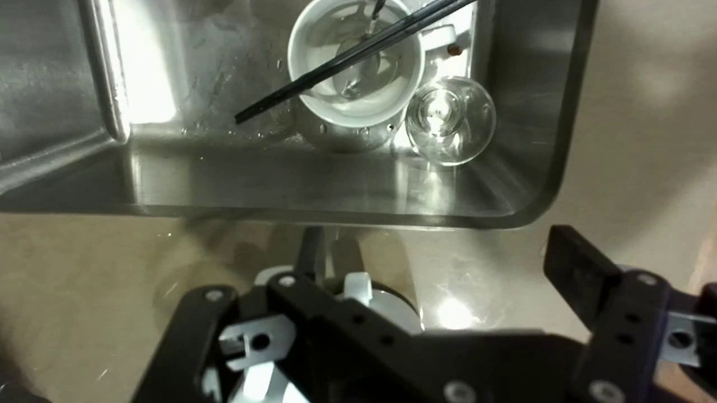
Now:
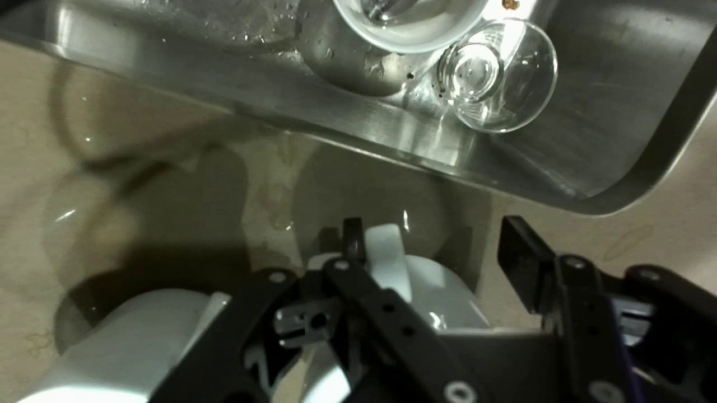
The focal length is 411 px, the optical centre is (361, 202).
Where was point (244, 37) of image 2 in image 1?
[257, 135]
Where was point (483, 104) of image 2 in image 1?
[455, 134]
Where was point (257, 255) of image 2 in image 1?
hidden
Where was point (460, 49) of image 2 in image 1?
[424, 96]
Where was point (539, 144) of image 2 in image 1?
[497, 165]
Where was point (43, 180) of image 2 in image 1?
[146, 291]
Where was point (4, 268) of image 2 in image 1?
[136, 350]
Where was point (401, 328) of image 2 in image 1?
on the gripper
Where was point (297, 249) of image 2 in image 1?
hidden
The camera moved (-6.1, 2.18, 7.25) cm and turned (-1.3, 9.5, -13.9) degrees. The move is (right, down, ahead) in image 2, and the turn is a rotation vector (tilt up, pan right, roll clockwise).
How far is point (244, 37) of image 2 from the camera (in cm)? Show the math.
Same point in image 1: (257, 135)
Lens distortion: small
With the camera's turn undone = (257, 135) rotated by (1.3, -9.5, 13.9) degrees = (203, 89)
Disparity in y = 89 - 37 = 52 px
Pixels from centre = 89 - 202 = -113 px
Depth = (focal length * move down - pixels from centre * move ahead) / disparity = (411 * 2.18 - (-113) * 7.25) / 52 = (895.98 - (-819.25)) / 52 = 1715.23 / 52 = 33.0 cm
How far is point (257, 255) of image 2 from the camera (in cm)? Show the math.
Same point in image 1: hidden, so can't triangulate
Depth ≈ 19.9 cm
